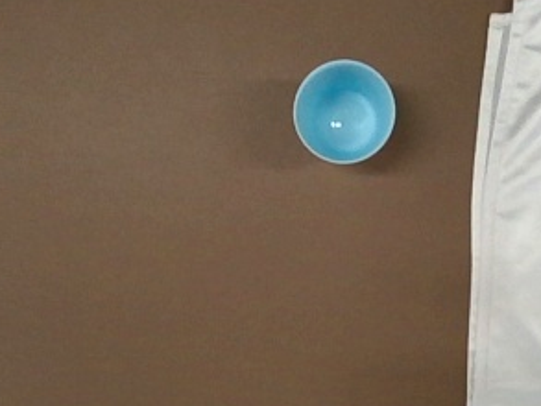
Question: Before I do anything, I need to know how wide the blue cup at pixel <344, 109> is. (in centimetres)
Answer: 7.9 centimetres

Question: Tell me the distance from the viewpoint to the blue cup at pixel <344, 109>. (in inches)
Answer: 23.8 inches

